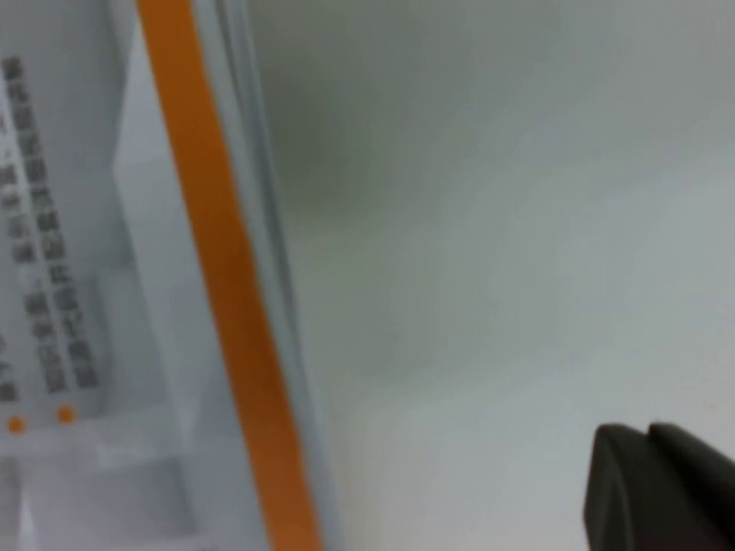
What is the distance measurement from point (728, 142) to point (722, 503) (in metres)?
0.15

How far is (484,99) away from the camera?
216 millimetres

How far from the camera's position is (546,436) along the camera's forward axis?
0.21 meters

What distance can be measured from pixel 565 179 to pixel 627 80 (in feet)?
0.11

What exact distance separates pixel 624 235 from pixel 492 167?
4.5 cm

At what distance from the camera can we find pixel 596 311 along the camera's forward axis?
0.698ft

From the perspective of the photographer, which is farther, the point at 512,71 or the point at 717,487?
the point at 512,71

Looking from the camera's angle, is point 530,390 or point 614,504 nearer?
point 614,504

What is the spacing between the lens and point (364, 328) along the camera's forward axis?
0.22 m

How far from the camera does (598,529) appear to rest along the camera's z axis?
111mm

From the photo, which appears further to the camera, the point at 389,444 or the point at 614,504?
the point at 389,444

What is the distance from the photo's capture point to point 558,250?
214mm

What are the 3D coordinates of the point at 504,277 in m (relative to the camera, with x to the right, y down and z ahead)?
(0.043, -0.004, 0.215)

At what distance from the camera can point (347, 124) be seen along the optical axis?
219 millimetres

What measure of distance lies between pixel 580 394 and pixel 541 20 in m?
0.12

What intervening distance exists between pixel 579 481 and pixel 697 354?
0.05m

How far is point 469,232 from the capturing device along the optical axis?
8.49 inches

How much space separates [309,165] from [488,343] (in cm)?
7.9

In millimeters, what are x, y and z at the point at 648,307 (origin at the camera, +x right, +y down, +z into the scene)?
(85, 5, 212)

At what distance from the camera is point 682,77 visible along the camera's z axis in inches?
8.34

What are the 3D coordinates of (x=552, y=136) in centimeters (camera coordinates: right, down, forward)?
(5.7, -4.7, 21.4)
